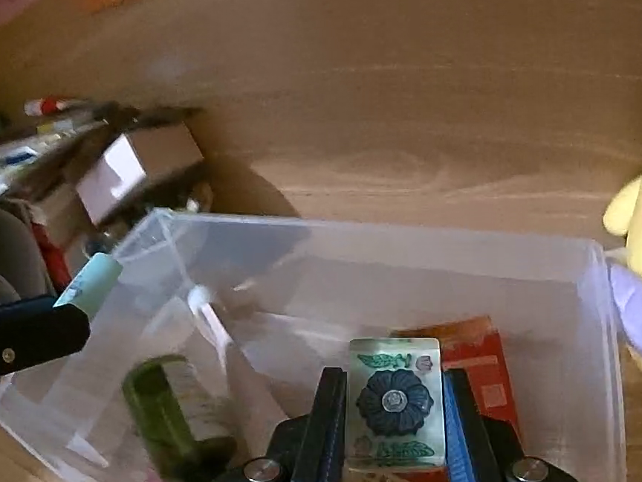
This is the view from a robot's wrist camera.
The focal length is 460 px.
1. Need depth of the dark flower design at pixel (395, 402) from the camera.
around 114 millimeters
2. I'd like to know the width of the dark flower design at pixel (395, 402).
around 19 millimeters
